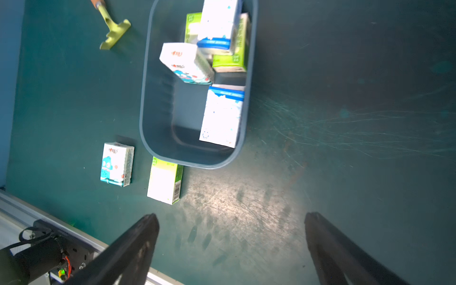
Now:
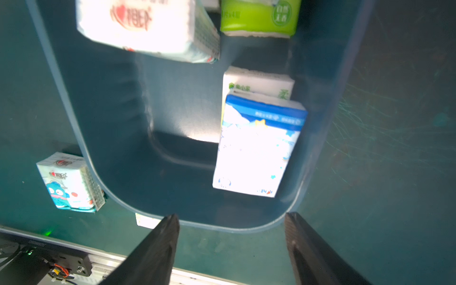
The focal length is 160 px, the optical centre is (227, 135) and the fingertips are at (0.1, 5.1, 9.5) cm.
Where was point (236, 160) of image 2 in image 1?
[211, 119]
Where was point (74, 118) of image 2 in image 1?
[143, 99]
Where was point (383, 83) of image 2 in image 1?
[301, 92]
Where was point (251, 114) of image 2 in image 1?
[219, 92]
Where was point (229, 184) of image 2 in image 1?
[208, 136]
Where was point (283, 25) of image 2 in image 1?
[237, 62]
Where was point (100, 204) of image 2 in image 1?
[126, 183]
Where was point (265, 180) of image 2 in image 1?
[227, 131]
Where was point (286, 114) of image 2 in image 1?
[233, 91]
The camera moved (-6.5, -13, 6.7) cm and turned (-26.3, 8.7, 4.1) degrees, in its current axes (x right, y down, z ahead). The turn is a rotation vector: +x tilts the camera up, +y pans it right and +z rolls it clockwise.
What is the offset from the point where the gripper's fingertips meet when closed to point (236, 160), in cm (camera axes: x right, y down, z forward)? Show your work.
Same point in image 1: (211, 119)
Lens distortion: small
Corrected for the turn = (211, 119) rotated by (26.3, -8.7, -4.1) degrees = (176, 36)
Parallax in y = 36 − 160 = -124 px
Pixels from centre = 36 − 135 = -99 px
Depth = (focal length × move down − pixels from centre × move ahead) / parallax = (160 × (-13) − (-99) × 6.7) / (-124) = (-2080 − (-663.3)) / (-124) = -1416.7 / (-124) = 11.4 cm
Right of the camera = (x − centre x) × depth / focal length = (236 − 227) × 11.4 / 160 = 0.6 cm
Down from the camera = (y − centre y) × depth / focal length = (160 − 135) × 11.4 / 160 = 1.8 cm
From the fingertips = (right, down, depth) − fingertips = (0.6, 1.8, 11.4) − (0.1, 5.1, 9.5) = (0.5, -3.3, 1.9) cm
Between the fingers? no
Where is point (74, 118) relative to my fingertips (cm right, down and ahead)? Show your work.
Same point in image 1: (143, 99)
Lens distortion: small
Corrected for the turn = (143, 99) rotated by (26.3, -8.7, -4.1) degrees = (74, 5)
Parallax in y = 5 − 118 = -113 px
Pixels from centre = 5 − 135 = -130 px
Depth = (focal length × move down − pixels from centre × move ahead) / parallax = (160 × (-13) − (-130) × 6.7) / (-113) = (-2080 − (-871)) / (-113) = -1209 / (-113) = 10.7 cm
Right of the camera ≈ -10.3 cm
Down from the camera ≈ -1.0 cm
From the fingertips = (right, down, depth) − fingertips = (-10.3, -1.0, 10.7) − (0.1, 5.1, 9.5) = (-10.4, -6.1, 1.2) cm
Between the fingers? no
